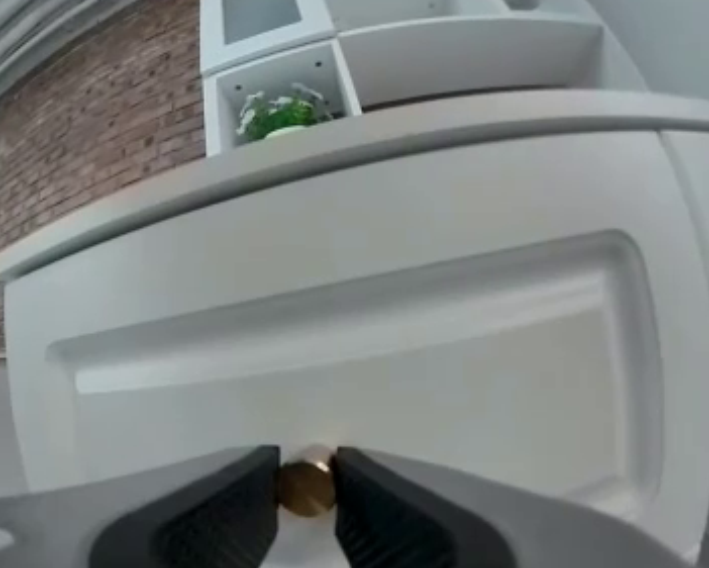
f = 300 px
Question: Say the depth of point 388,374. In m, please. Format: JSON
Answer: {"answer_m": 0.114}

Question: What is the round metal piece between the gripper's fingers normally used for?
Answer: Pulling something open

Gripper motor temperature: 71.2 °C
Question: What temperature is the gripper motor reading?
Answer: The gripper motor temperature reads 71.2 °C.

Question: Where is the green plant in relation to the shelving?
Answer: The plant is in an open white cubby of the shelving.

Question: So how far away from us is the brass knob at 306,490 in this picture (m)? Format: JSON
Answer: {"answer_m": 0.093}

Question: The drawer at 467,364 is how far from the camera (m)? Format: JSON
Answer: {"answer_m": 0.115}

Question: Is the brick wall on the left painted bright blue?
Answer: No, the brick wall is reddish-brown.

